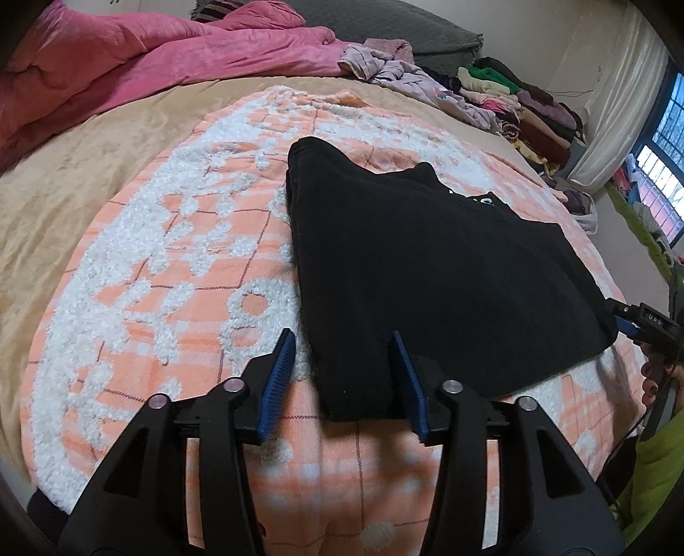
Input: How far does the camera sit from the black garment at (428, 265) (mm)? Just the number.
Output: 178
Input: The surface at (397, 425) is how far from the camera (mm)? Just the number.
Output: 130
Input: Need depth of the surface at (170, 134) from the camera. I need it in mm. Just the number.
Output: 254
Input: Quick sanity check: the surface at (529, 364) more than 120 mm out from the camera? Write 1 for yes and 0 for no.
Output: 1
